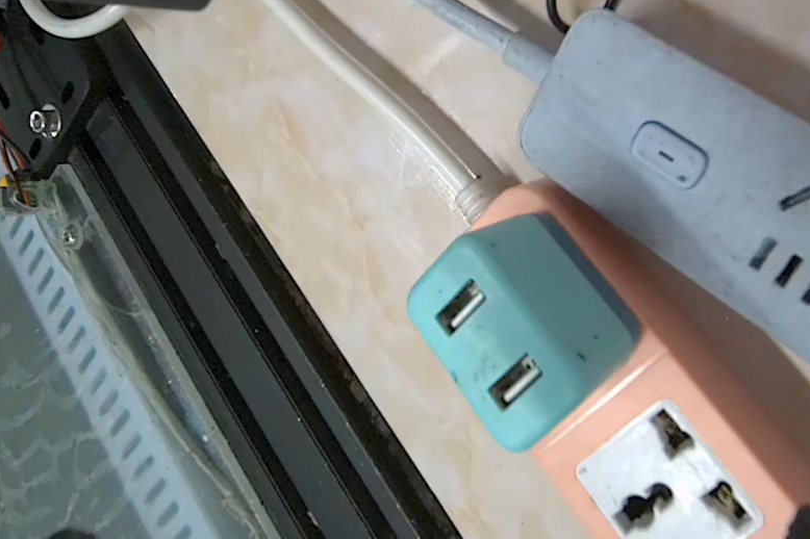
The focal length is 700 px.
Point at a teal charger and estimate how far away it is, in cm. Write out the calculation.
Position in the image: (529, 330)
Endpoints: (455, 242), (583, 400)
Apparent size = sqrt((583 - 455)^2 + (400 - 242)^2) = 203 px
Real size: about 4.0 cm
Distance = focal length * real size / apparent size = 700 * 4.0 / 203 = 13.8 cm
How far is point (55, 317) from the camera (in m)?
0.342
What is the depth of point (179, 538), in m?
0.304
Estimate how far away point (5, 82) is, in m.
0.338
